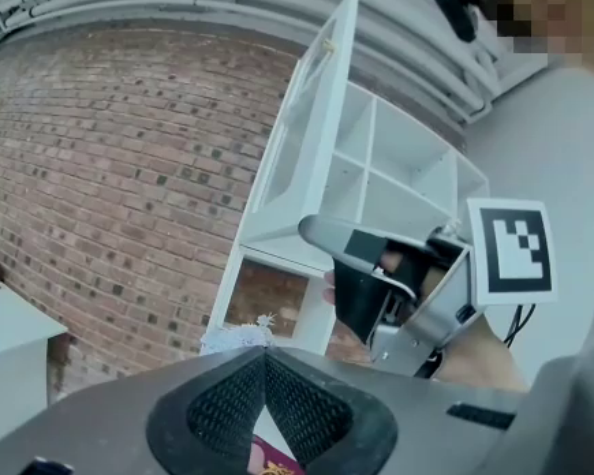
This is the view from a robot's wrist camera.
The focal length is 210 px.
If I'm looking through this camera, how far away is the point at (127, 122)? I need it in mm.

Roughly 662 millimetres from the viewpoint.

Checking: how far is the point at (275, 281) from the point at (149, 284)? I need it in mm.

That's roughly 482 millimetres.

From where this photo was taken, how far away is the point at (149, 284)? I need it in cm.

63 centimetres.

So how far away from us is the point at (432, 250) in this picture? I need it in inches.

Approximately 5 inches.

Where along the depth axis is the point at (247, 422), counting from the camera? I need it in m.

Depth: 0.08 metres.

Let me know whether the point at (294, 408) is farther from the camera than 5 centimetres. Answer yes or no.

yes

